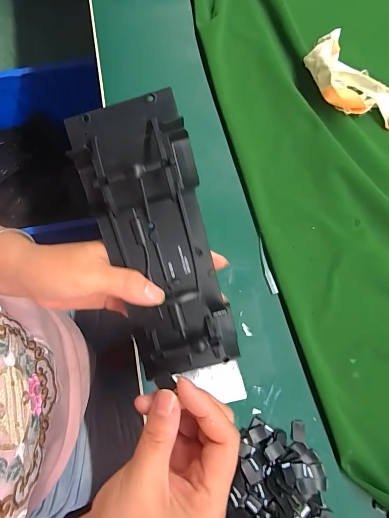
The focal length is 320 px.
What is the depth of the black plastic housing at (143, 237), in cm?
21.4
